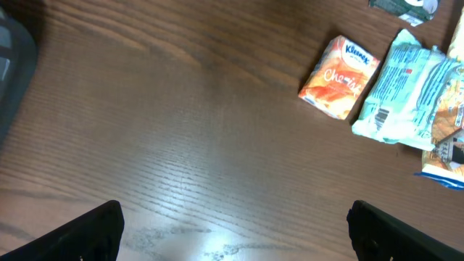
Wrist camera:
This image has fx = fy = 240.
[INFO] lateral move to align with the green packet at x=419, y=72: Right by 0.191 metres
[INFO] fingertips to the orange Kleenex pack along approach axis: 0.173 metres
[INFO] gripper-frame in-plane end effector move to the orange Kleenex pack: Right by 0.115 metres / up by 0.024 metres
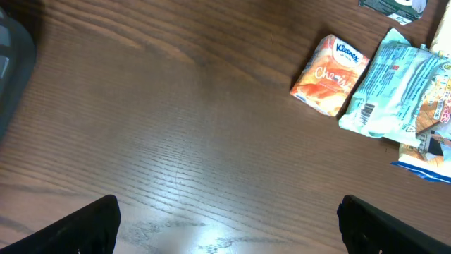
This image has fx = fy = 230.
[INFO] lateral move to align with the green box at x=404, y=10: Right by 0.196 metres
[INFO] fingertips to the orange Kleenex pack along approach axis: 0.174 metres
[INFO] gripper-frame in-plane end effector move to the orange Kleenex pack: Right by 0.116 metres / up by 0.027 metres
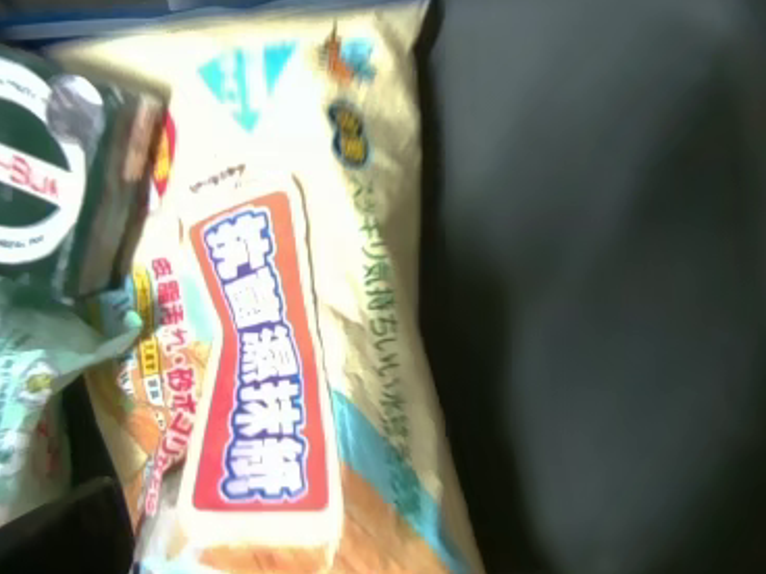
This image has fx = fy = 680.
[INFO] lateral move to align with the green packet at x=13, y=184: Left by 0.117 metres
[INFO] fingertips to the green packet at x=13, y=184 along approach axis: 0.102 metres
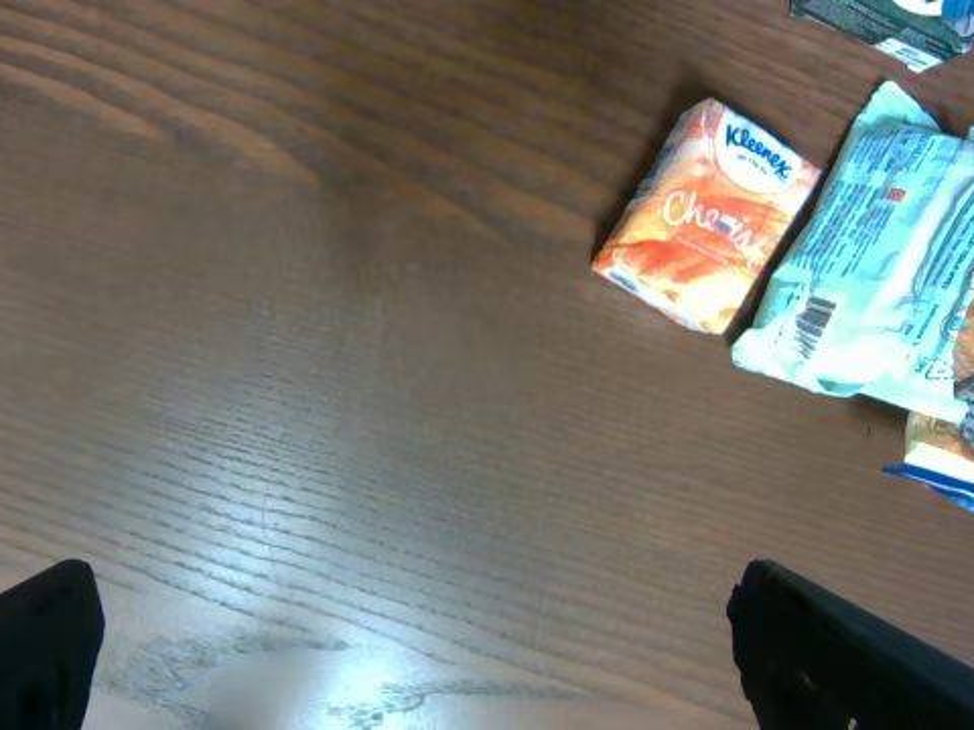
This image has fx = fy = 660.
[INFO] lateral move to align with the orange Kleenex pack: Right by 0.117 metres
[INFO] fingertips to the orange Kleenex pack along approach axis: 0.174 metres
